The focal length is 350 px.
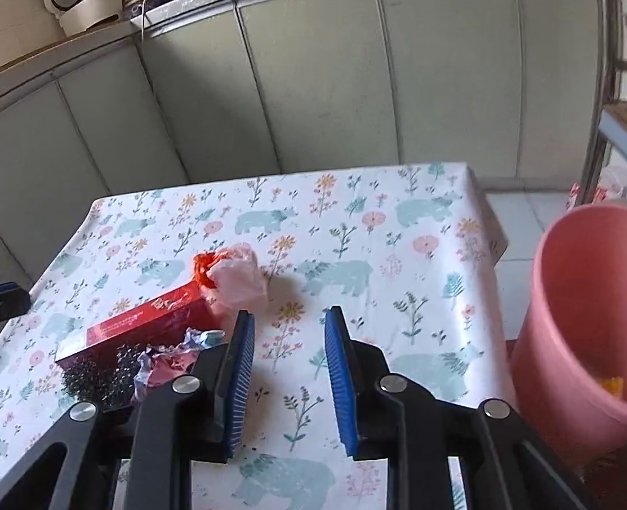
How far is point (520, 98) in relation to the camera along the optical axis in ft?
2.604

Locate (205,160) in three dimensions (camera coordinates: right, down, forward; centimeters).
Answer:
(-38.6, -33.7, 116.9)

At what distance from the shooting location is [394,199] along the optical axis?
338 millimetres

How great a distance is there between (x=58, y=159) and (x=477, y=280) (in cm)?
90.9

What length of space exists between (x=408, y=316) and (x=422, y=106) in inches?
33.01

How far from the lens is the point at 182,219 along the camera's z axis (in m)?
0.391

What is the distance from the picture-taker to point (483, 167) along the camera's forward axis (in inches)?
38.75

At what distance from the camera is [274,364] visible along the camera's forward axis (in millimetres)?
234

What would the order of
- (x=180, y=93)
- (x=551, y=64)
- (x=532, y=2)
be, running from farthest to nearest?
1. (x=180, y=93)
2. (x=551, y=64)
3. (x=532, y=2)

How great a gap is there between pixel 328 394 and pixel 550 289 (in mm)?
253

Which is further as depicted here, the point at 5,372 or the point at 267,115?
the point at 267,115

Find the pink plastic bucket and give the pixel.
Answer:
[625, 309]

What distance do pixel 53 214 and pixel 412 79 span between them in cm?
101.2

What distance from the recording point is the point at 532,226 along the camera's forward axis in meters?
0.912

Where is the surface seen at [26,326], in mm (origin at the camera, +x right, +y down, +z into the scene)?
(-331, 92, 297)

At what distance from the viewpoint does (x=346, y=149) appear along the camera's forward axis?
1.044 m

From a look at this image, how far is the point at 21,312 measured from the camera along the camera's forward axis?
17.2 centimetres

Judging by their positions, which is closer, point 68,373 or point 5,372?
point 68,373
